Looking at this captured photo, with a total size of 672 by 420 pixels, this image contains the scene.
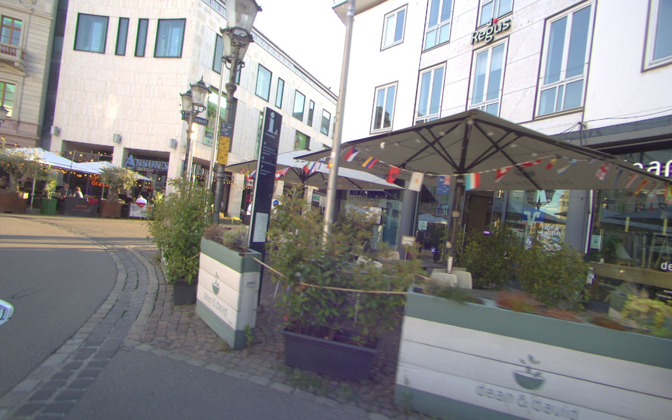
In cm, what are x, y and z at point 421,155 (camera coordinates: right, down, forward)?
(167, -123, 690)

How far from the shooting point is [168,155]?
2475 cm

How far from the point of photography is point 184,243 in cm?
466

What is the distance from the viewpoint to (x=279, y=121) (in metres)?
5.15

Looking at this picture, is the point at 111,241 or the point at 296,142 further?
the point at 296,142

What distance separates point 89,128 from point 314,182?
784 inches

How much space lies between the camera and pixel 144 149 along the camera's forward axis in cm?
2320

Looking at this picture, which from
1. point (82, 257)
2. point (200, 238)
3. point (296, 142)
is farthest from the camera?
point (296, 142)

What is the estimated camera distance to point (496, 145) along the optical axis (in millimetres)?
5227

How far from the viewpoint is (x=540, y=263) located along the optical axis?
527 centimetres

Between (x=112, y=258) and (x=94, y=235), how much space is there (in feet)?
12.9

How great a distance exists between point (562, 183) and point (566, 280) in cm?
205

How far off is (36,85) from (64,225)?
17.0 m

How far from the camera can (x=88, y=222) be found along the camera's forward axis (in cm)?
1451

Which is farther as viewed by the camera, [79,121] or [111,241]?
[79,121]

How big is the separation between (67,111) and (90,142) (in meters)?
2.69

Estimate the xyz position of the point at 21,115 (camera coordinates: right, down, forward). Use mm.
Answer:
(-20804, -6577, 22740)

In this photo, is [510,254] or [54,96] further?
[54,96]

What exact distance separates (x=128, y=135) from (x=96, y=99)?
3427mm

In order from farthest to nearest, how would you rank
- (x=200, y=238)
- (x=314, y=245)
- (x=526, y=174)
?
(x=526, y=174)
(x=200, y=238)
(x=314, y=245)

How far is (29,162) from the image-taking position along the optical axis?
1484 cm

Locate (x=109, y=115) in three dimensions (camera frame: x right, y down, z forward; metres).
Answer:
(-15.51, -6.82, 23.52)

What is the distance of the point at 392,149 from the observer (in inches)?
261
